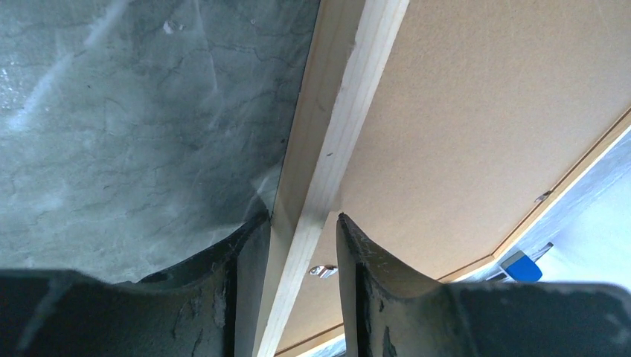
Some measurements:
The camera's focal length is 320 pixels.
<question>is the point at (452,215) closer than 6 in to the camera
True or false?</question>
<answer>false</answer>
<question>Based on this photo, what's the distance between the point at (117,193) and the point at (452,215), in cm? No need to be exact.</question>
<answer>~22 cm</answer>
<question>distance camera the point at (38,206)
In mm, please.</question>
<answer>~94 mm</answer>
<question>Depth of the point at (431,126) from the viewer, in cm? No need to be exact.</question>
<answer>~15 cm</answer>
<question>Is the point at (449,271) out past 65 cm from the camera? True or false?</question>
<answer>false</answer>
